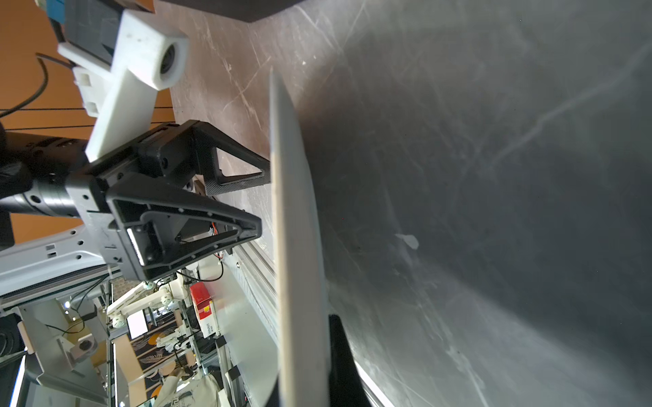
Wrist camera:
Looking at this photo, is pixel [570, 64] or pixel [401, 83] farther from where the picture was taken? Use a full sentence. In terms of distance to the camera, between pixel [570, 64] and pixel [401, 83] the larger belongs to pixel [401, 83].
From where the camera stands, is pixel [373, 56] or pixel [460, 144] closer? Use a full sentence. The nearer to the camera, of pixel [373, 56] and pixel [460, 144], is pixel [460, 144].
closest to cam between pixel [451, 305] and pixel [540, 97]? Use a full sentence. Of pixel [451, 305] and pixel [540, 97], the lower depth value goes to pixel [540, 97].
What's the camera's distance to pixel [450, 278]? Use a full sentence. Along the camera's viewing axis, pixel [450, 278] is 11.1 cm out.
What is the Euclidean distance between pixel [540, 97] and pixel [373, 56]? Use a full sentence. Pixel [540, 97] and pixel [373, 56] are 7.2 cm apart.
